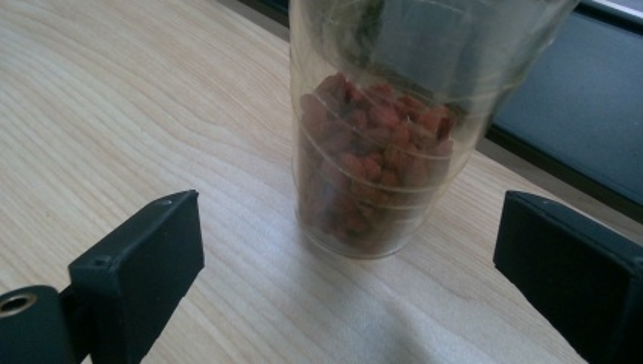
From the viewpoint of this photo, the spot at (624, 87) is 22 cm away.
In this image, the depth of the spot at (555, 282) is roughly 7 cm.
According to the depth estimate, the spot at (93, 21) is 24 cm from the camera.
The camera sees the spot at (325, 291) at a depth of 14 cm.
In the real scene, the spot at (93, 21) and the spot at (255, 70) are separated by 13 cm, point to point.
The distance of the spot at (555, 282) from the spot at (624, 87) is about 23 cm.
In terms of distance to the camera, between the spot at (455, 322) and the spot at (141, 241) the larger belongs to the spot at (455, 322).
